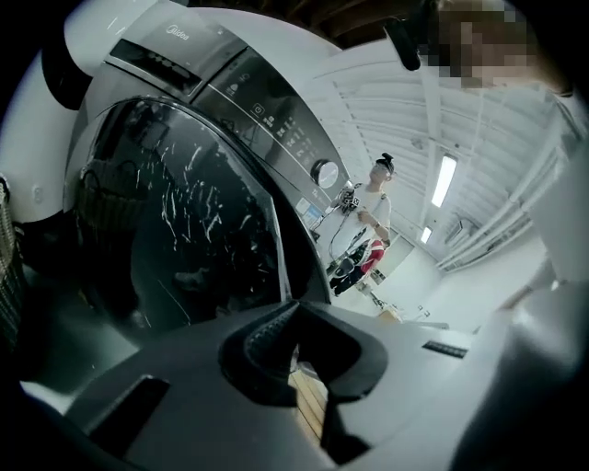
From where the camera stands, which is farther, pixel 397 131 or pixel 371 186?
pixel 397 131

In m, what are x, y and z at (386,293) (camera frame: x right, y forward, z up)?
(3.088, 4.095, -2.067)

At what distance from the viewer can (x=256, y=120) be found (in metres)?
0.18

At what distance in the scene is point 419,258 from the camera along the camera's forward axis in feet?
12.47

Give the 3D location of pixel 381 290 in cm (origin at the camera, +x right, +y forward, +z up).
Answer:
(295.8, 421.2, -195.8)

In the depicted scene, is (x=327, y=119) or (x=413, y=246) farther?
(x=413, y=246)

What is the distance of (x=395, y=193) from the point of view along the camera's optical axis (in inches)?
126.57

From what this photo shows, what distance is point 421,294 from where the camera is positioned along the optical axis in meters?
3.47

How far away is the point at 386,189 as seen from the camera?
11.192 ft

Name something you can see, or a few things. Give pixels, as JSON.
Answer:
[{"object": "door glass", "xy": [184, 238]}]

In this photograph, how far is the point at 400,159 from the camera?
82.62 inches

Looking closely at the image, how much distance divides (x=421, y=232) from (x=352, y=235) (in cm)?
397.6

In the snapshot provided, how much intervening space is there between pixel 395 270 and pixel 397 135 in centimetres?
420.7

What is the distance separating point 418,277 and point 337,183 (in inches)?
213.12

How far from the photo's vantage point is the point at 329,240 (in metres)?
1.12

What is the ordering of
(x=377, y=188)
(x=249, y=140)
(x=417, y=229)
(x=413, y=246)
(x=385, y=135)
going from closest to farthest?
(x=249, y=140) → (x=377, y=188) → (x=385, y=135) → (x=417, y=229) → (x=413, y=246)

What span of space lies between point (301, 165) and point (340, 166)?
0.12m

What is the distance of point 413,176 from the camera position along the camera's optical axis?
213.8 centimetres
